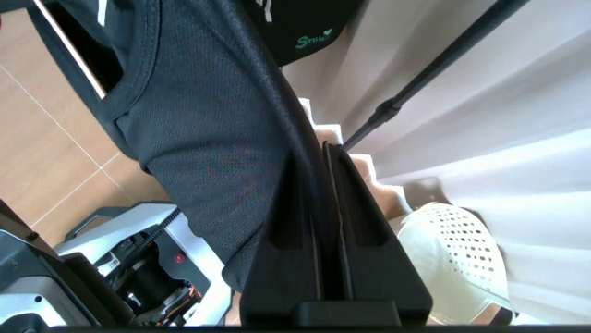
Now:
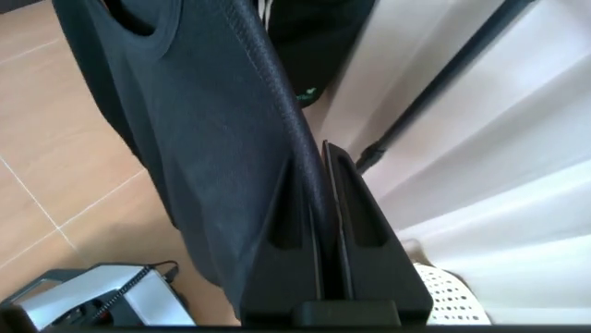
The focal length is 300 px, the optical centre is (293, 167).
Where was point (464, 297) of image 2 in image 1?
[478, 231]
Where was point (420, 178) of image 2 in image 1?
[444, 120]
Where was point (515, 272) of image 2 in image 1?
[531, 215]
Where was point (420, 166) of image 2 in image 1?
[444, 109]
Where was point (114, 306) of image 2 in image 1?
[157, 238]
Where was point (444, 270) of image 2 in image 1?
[461, 207]
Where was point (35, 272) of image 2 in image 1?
[90, 207]
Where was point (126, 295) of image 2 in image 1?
[166, 229]
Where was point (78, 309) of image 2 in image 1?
[128, 239]
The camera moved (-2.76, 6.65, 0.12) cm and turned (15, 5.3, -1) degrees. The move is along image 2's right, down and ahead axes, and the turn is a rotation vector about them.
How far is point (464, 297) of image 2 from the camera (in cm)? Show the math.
Match in image 1: (478, 231)
Lens distortion: small
With the camera's turn undone = (478, 231) rotated by (-15, -5.3, 1) degrees = (455, 317)
Shift in y = 317 − 297 = 20 px
Pixels from centre = 317 − 167 = 150 px
Depth = (focal length × move down − pixels from centre × move ahead) / shift = (300 × 6.65 − 150 × 0.12) / 20 = (1995 − 18) / 20 = 1977 / 20 = 98.8 cm
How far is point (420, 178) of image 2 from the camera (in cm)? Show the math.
Match in image 1: (444, 120)
Lens distortion: small
With the camera's turn undone = (444, 120) rotated by (-15, -5.3, 1) degrees = (410, 202)
Shift in y = 202 − 178 = 24 px
Pixels from centre = 202 − 167 = 35 px
Depth = (focal length × move down − pixels from centre × move ahead) / shift = (300 × 6.65 − 35 × 0.12) / 24 = (1995 − 4.2) / 24 = 1990.8 / 24 = 83.0 cm
